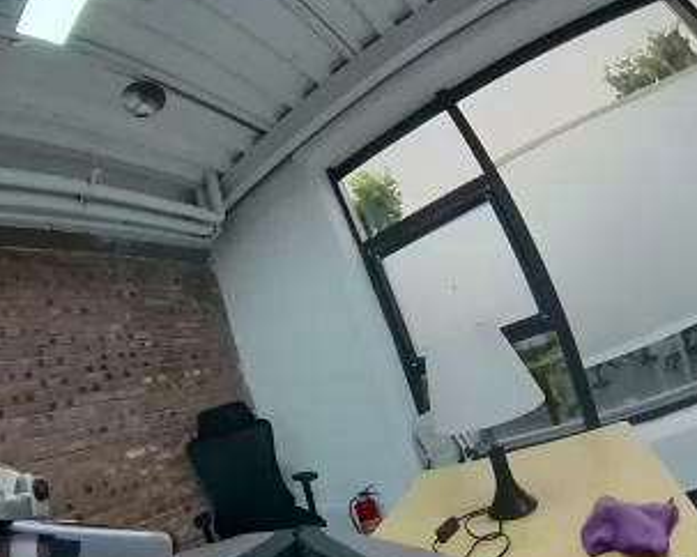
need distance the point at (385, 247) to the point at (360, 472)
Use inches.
~56.8 inches
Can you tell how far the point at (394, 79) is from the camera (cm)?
~208.8 centimetres
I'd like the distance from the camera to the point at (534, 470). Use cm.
~69.7 centimetres
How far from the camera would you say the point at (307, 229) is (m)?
~2.332 metres
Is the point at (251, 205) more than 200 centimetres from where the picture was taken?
yes
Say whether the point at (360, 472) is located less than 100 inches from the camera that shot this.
yes
